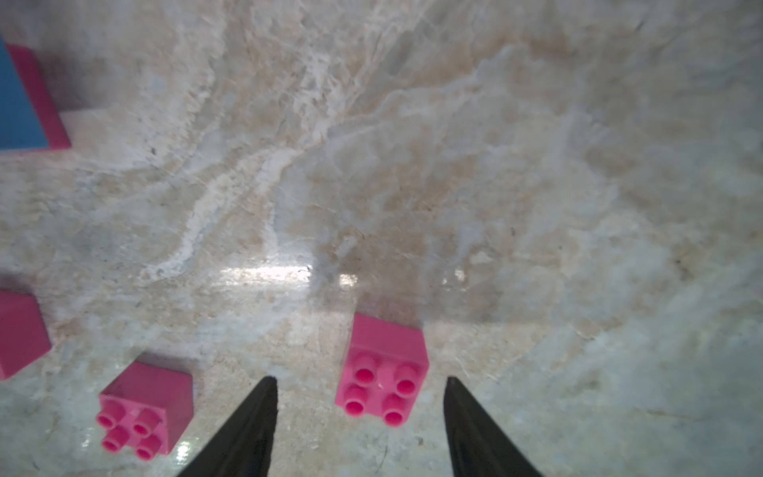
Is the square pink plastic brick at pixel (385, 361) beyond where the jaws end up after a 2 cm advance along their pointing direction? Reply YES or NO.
NO
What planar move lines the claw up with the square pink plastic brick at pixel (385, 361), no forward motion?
0.7 cm to the right, 0.3 cm up
